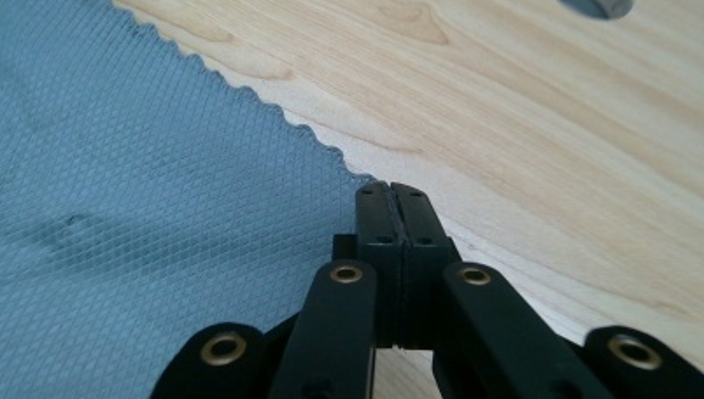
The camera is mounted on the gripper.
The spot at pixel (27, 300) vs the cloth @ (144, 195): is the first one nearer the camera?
Yes.

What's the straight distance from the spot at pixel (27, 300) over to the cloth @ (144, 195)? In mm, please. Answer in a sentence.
The spot at pixel (27, 300) and the cloth @ (144, 195) are 39 mm apart.

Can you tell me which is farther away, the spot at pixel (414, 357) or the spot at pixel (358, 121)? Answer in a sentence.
As for the spot at pixel (414, 357) and the spot at pixel (358, 121), the farther away is the spot at pixel (358, 121).

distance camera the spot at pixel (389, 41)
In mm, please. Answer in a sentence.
The camera's distance to the spot at pixel (389, 41) comes out to 178 mm.

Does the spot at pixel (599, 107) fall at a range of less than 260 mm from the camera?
Yes.

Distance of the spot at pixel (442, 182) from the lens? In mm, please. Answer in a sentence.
Measured from the camera, the spot at pixel (442, 182) is 150 mm away.

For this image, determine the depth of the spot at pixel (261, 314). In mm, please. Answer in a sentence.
From the lens, the spot at pixel (261, 314) is about 102 mm away.

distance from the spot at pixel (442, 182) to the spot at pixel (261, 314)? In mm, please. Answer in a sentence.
The distance separating the spot at pixel (442, 182) and the spot at pixel (261, 314) is roughly 85 mm.

